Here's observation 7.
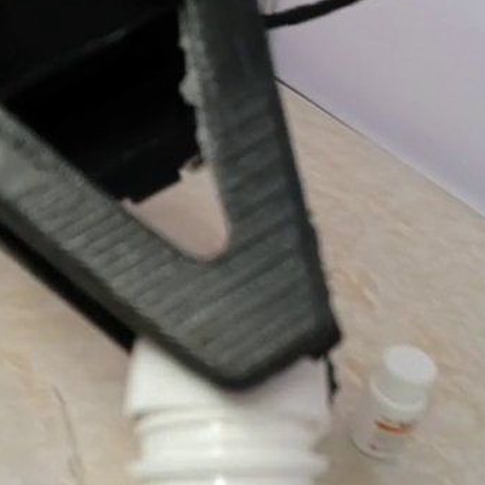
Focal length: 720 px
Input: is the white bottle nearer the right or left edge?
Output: right
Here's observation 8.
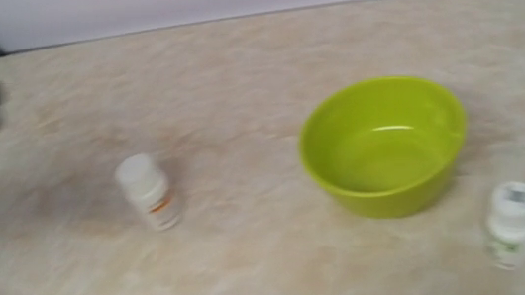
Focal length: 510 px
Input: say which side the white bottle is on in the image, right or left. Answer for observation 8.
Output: left
